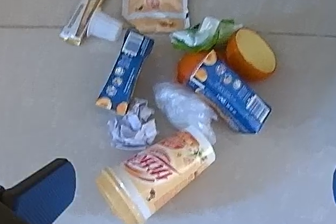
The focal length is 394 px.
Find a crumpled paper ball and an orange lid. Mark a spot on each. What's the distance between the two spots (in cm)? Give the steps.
Crumpled paper ball: pixel (133, 129), depth ≈ 48.3 cm
Orange lid: pixel (253, 55), depth ≈ 51.8 cm
Gap across the image ≈ 18.0 cm
Depth gap = 51.8 - 48.3 = 3.5 cm
Total distance = √(gap across the image² + depth gap²) = √(18.0² + 3.5²) = 18.3 cm
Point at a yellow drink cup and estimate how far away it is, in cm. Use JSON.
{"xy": [157, 176], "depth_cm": 42.0}
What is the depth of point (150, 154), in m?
0.435
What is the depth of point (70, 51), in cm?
54.4
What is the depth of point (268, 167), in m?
0.490
